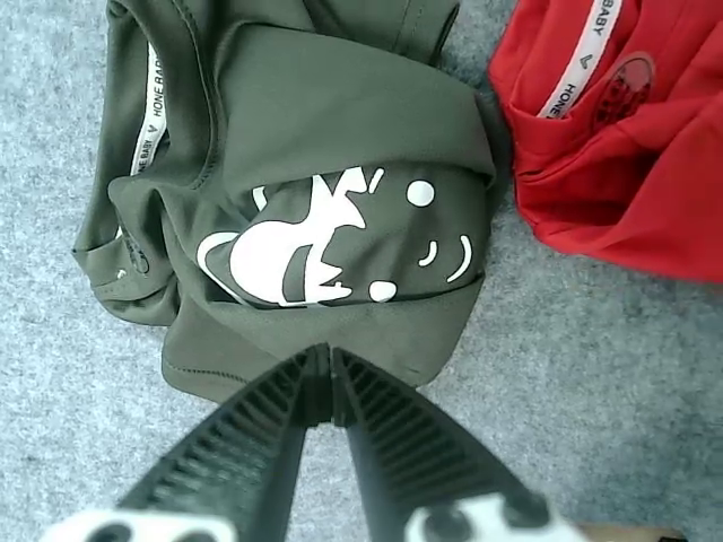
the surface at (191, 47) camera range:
205 mm
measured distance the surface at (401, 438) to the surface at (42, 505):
286 mm
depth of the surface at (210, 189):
232 mm
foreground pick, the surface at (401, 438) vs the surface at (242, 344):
the surface at (401, 438)
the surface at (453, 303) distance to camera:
207 mm
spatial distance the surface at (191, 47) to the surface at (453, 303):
147 mm
